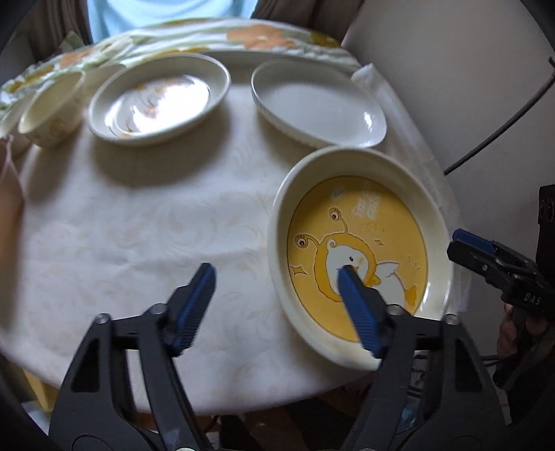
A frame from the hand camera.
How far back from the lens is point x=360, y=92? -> 10.7 inches
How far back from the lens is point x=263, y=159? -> 7.7 inches
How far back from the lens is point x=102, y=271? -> 4.6 inches
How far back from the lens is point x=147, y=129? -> 7.1 inches
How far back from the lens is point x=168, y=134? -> 6.6 inches
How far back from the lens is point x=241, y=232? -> 6.3 inches
